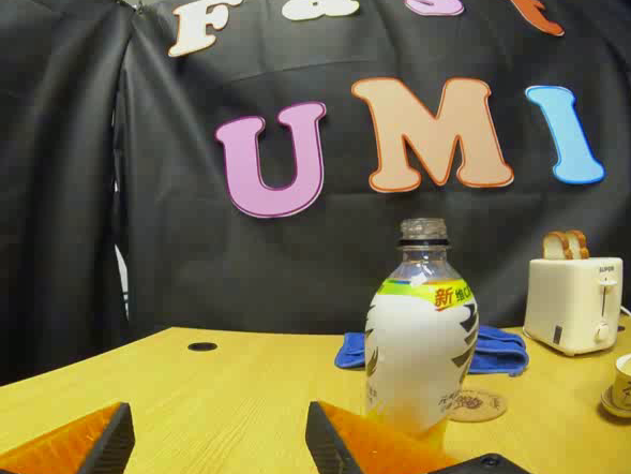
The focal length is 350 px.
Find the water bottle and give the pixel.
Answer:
(421, 338)

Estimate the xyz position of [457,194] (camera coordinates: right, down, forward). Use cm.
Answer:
(32.6, -10.9, 72.5)

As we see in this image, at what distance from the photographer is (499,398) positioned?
33.2 centimetres

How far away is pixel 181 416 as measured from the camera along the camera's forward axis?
323 mm

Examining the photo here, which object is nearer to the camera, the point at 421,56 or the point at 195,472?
the point at 195,472

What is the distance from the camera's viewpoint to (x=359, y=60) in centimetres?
75.9

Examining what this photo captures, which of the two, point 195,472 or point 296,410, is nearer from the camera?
point 195,472

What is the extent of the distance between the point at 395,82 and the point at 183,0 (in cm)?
76.5

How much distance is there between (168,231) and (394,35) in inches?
32.67

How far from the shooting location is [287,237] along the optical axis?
0.771m

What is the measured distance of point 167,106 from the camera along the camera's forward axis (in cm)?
80.5

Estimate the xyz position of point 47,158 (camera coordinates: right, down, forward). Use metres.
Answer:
(-0.618, -0.233, 0.614)

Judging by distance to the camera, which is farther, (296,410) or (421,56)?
(421,56)

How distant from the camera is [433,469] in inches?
3.57

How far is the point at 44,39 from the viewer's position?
566 millimetres

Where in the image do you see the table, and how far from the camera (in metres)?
(201, 402), 0.369 metres

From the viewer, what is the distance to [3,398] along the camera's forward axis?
263mm

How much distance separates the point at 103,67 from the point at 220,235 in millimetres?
679

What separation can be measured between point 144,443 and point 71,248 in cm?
60.4
